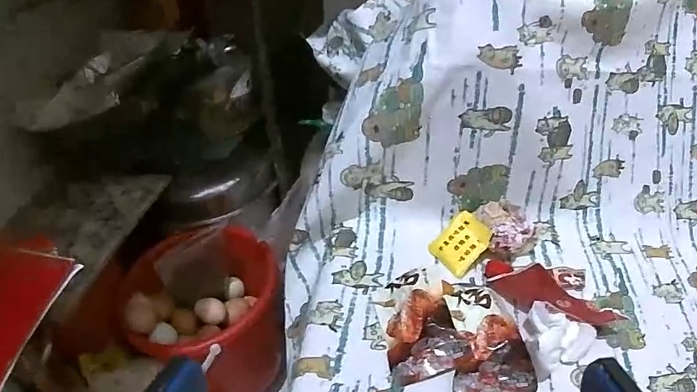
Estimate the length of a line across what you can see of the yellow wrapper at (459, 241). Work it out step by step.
Actual span ≈ 5.2 cm
Edges: (445, 227), (480, 260)
Span in the image = √((480 - 445)² + (260 - 227)²) = 48 px
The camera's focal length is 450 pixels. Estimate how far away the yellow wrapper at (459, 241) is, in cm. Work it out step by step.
Distance = focal length · actual span / span in the image = 450 · 5.2 / 48 = 48.8 cm
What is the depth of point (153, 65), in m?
0.526
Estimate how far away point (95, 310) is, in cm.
48.4
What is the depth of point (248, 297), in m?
0.690
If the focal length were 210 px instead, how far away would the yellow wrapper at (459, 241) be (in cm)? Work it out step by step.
Distance = focal length · actual span / span in the image = 210 · 5.2 / 48 = 22.8 cm
